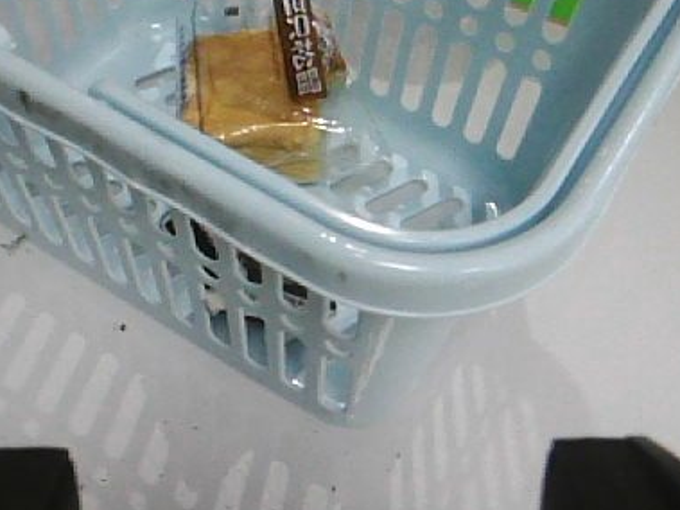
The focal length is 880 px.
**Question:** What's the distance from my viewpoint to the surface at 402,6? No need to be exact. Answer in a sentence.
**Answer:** From where the picture was taken, the surface at 402,6 is about 17 in away.

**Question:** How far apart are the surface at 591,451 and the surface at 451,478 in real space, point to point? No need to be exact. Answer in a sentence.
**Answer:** The surface at 451,478 lies at a distance from the surface at 591,451 of about 12 in.

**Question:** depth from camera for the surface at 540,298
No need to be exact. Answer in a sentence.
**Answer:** The camera is separated from the surface at 540,298 by 18 in.

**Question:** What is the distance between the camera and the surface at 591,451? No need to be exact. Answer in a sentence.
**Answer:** The distance between the lens and the surface at 591,451 is 4 in.

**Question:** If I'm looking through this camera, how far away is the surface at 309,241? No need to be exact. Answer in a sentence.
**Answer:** Seen from the camera, the surface at 309,241 lies at a depth of 9 in.

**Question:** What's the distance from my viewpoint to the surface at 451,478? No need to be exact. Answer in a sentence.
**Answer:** In camera coordinates, the surface at 451,478 has a depth of 16 in.

